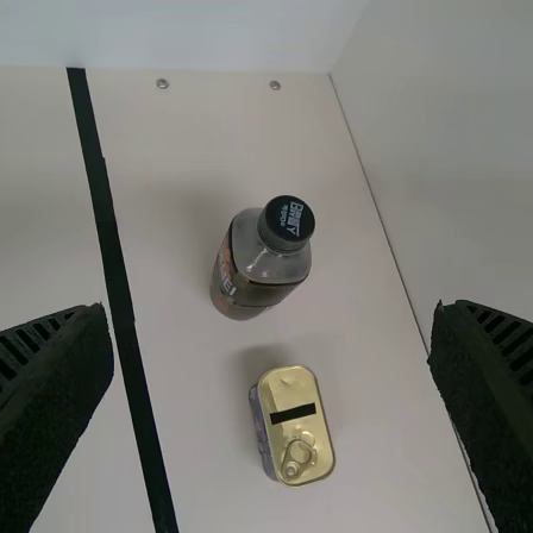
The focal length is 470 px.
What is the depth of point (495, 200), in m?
0.43
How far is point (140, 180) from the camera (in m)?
0.49
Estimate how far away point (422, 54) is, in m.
0.48
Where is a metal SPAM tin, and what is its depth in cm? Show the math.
Location: (295, 449)
Edge pixels: (277, 369), (303, 483)
Span in the image = sqrt((303 - 277)^2 + (483 - 369)^2) = 117 px
True span ≈ 9.8 cm
Distance = focal length * true span / span in the image = 470 * 9.8 / 117 = 39.4 cm
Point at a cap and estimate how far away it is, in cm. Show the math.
Location: (287, 220)
Edge pixels: (273, 250), (298, 199)
Span in the image = sqrt((298 - 273)^2 + (250 - 199)^2) = 57 px
True span ≈ 4.2 cm
Distance = focal length * true span / span in the image = 470 * 4.2 / 57 = 34.6 cm
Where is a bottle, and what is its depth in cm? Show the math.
Location: (263, 256)
Edge pixels: (222, 244), (308, 272)
Span in the image = sqrt((308 - 222)^2 + (272 - 244)^2) = 90 px
True span ≈ 7.3 cm
Distance = focal length * true span / span in the image = 470 * 7.3 / 90 = 38.1 cm
